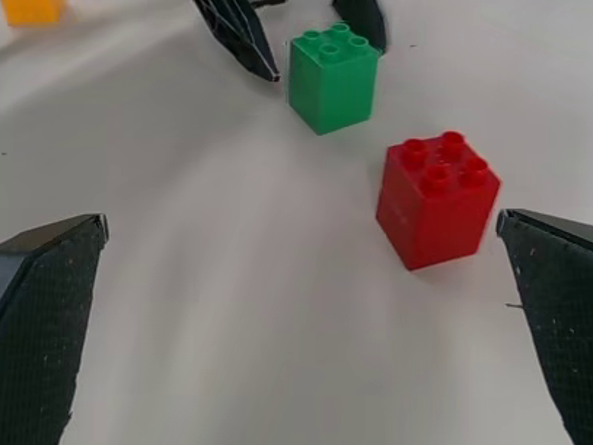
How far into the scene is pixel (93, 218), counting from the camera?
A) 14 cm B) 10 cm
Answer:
B)
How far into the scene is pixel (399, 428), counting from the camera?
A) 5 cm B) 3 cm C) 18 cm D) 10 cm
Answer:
C)
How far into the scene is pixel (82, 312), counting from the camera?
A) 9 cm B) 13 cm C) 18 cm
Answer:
A)
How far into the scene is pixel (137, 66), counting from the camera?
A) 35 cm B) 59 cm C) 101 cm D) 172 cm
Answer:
A)
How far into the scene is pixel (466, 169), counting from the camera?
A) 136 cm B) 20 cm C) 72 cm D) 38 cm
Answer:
B)
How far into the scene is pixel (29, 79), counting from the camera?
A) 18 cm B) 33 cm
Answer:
B)
